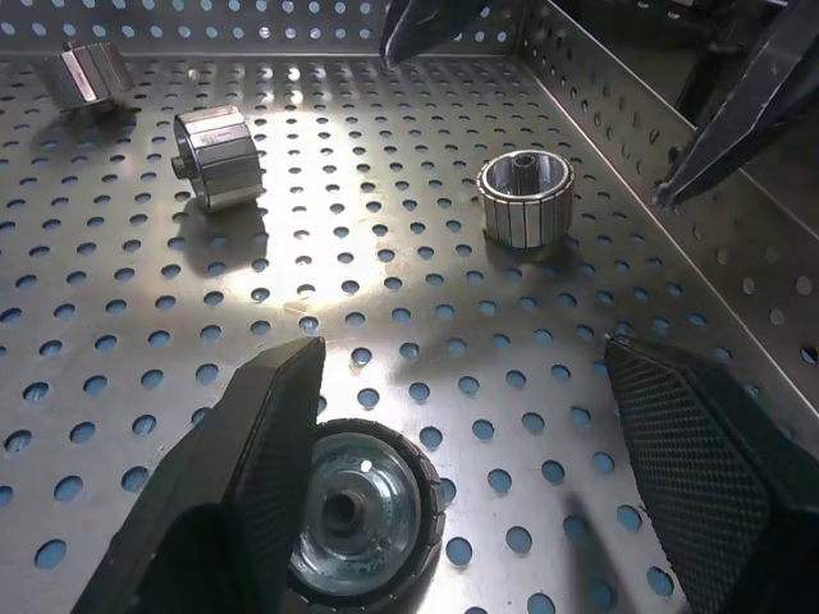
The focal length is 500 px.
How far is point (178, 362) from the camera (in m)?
0.147
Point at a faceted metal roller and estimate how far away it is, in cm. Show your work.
Pixel: (525, 186)
Endpoints: (525, 150), (525, 247)
Size in the image = 247 - 150 = 97 px
Physical size ~ 3.7 cm
Depth = focal length * physical size / size in the image = 500 * 3.7 / 97 = 19.1 cm
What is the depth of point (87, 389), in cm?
13.9
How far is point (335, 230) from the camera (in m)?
0.195
